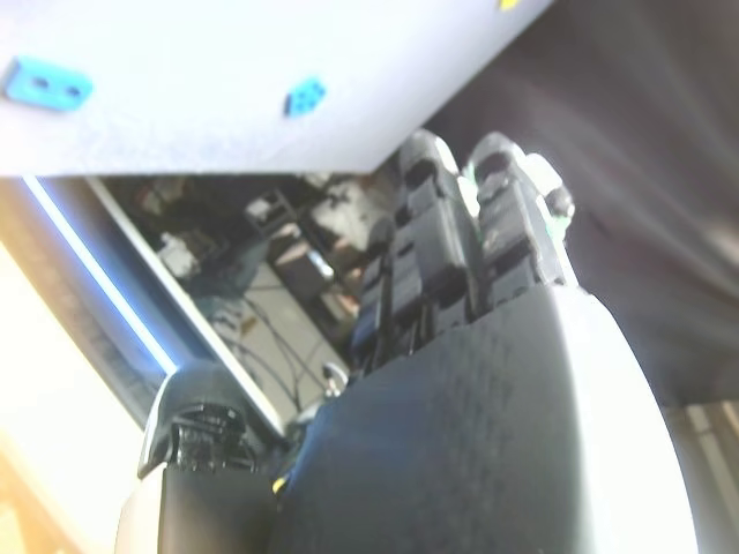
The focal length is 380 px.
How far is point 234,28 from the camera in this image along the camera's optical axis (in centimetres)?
30.2

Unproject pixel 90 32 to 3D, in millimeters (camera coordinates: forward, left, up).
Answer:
(227, 188, 162)

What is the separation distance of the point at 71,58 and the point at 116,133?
0.259 feet

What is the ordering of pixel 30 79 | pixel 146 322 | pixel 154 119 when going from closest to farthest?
pixel 30 79, pixel 154 119, pixel 146 322

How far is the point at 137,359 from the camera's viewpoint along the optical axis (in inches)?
17.04

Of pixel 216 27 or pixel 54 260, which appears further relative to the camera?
pixel 54 260

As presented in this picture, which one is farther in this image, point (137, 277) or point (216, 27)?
point (137, 277)

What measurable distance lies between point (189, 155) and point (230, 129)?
5.0cm

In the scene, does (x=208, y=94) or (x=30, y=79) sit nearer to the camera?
(x=30, y=79)

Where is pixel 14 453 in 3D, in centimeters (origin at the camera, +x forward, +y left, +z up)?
(35.2, 36.5, -15.2)

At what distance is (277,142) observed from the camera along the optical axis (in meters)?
0.504

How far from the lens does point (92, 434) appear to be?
38.3 centimetres

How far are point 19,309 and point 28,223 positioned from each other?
0.375 feet

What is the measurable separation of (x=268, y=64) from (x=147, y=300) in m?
0.318

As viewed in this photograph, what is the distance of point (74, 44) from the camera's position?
0.227m

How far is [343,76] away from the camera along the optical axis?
0.490m

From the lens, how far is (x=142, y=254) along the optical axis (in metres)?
0.505

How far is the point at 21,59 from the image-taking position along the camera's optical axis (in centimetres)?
21.0

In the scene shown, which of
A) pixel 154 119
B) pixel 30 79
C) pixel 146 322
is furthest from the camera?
pixel 146 322

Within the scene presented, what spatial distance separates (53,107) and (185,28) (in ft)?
0.346

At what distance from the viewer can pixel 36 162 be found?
274mm

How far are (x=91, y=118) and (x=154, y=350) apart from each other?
266mm

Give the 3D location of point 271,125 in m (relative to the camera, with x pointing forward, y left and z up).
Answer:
(0.459, 0.149, 0.205)
